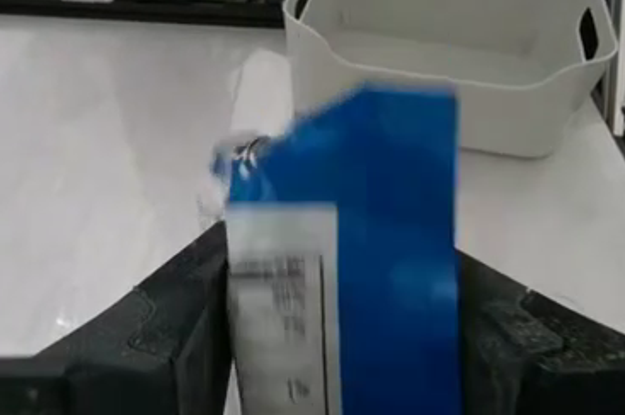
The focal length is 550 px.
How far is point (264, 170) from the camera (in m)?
0.08
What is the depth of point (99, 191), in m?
0.34
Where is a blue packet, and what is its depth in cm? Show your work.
Location: (343, 257)
Edge pixels: (231, 274), (456, 272)
Size in the image = sqrt((456 - 231)^2 + (274 - 272)^2) = 225 px
Actual size: about 3.1 cm
Depth = focal length * actual size / size in the image = 550 * 3.1 / 225 = 7.6 cm
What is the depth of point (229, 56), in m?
0.45
